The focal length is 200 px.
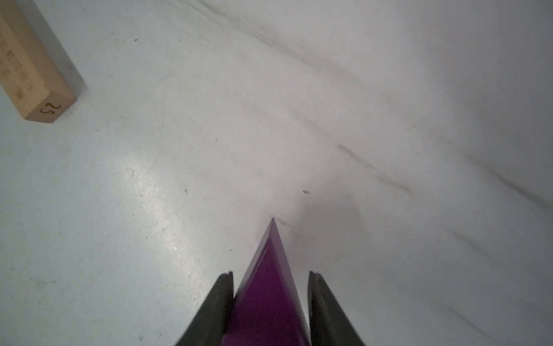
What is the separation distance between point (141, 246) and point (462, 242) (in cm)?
19.3

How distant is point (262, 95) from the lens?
0.388 feet

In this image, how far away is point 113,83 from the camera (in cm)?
12.3

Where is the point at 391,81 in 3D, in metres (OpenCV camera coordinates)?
(0.065, -0.048, 0.115)

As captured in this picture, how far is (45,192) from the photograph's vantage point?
5.02 inches

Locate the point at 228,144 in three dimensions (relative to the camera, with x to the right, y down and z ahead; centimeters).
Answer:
(-2.9, -1.6, 12.0)

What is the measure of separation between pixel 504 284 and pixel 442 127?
90 millimetres

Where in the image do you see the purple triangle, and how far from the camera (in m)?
(267,302), 0.074 m

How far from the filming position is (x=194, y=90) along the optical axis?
12.0cm

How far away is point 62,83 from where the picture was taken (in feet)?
0.40

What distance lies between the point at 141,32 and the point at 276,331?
6.51 inches

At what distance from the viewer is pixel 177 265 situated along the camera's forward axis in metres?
0.12

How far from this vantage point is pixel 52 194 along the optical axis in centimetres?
12.7

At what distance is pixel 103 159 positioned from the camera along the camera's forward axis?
0.12 meters

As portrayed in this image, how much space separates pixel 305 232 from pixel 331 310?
50 mm
